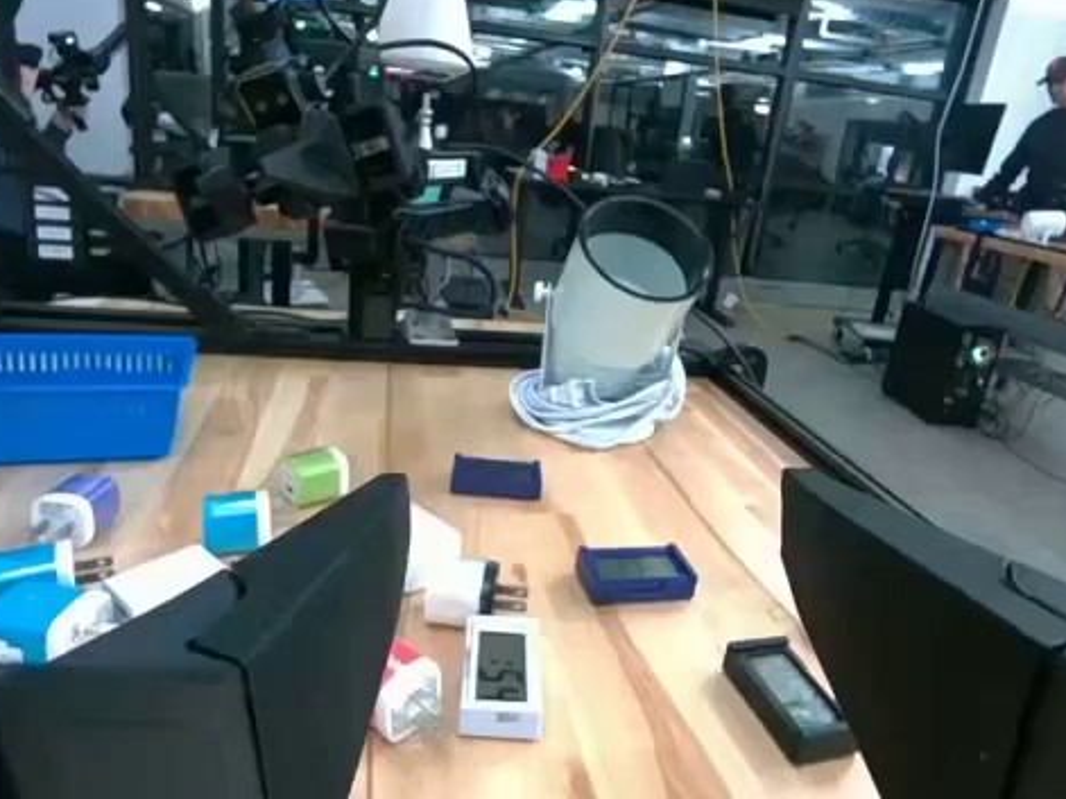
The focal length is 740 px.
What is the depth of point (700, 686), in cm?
35.5
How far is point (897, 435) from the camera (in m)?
3.103
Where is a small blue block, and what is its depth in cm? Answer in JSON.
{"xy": [487, 478], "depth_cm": 50.5}
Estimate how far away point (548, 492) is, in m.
0.524
